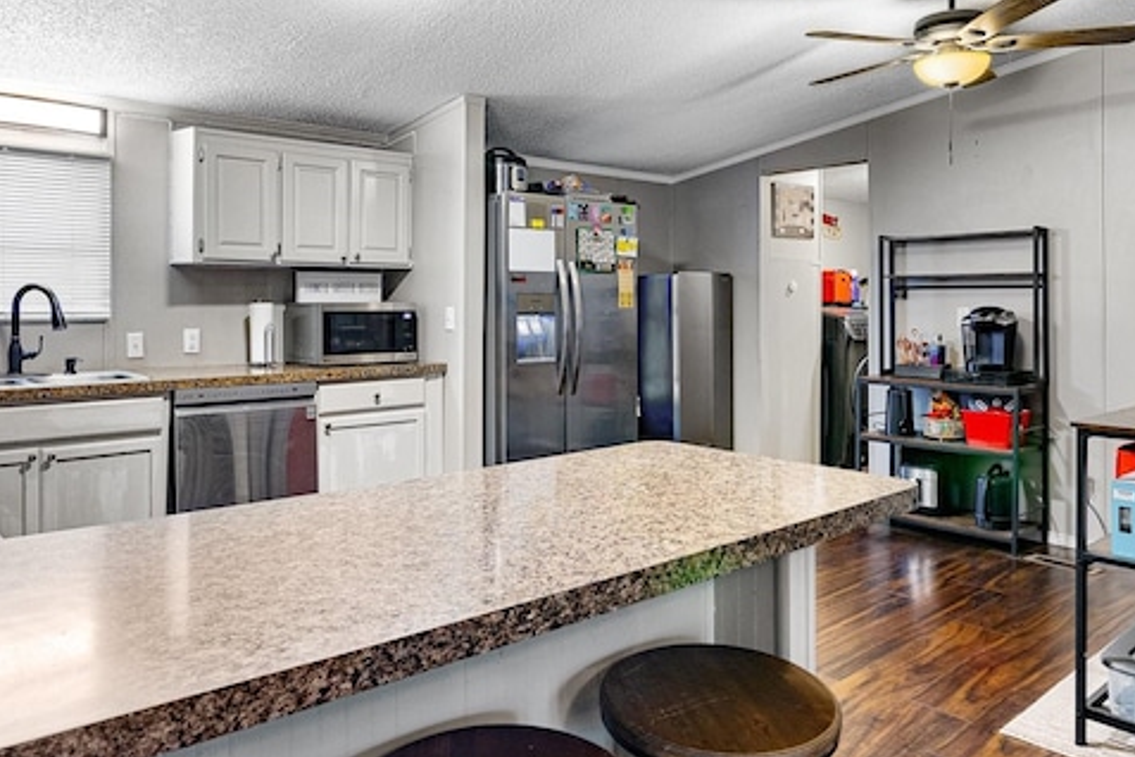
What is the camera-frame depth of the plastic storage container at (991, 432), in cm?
448.0
